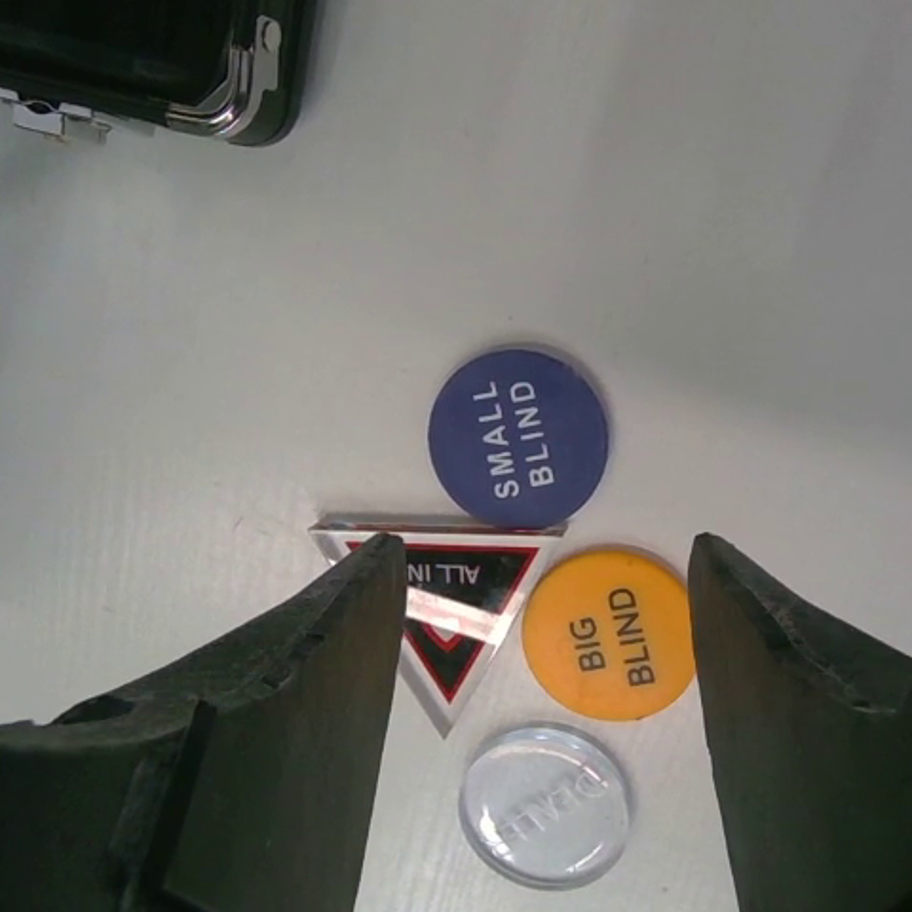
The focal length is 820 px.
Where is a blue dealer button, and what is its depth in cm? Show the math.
Pixel: (517, 432)
Edges: (430, 438), (608, 438)
Apparent size = 608 − 430 = 178 px
Real size ≈ 4.8 cm
Depth = focal length × real size ÷ apparent size = 820 × 4.8 ÷ 178 = 22.1 cm
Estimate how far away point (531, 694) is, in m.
0.232
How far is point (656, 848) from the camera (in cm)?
23.5
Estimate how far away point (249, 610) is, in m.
0.242
